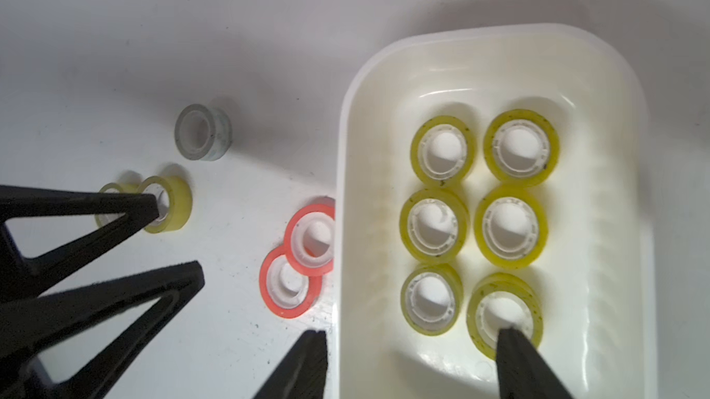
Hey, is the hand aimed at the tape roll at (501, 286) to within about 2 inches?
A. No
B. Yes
A. No
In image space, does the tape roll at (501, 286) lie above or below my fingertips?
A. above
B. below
A. above
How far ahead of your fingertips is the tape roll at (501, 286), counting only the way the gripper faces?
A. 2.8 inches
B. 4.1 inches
B. 4.1 inches
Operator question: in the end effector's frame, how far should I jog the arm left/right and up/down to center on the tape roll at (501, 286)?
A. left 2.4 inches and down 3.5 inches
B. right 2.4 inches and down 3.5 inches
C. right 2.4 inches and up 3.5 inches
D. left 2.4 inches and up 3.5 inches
B. right 2.4 inches and down 3.5 inches
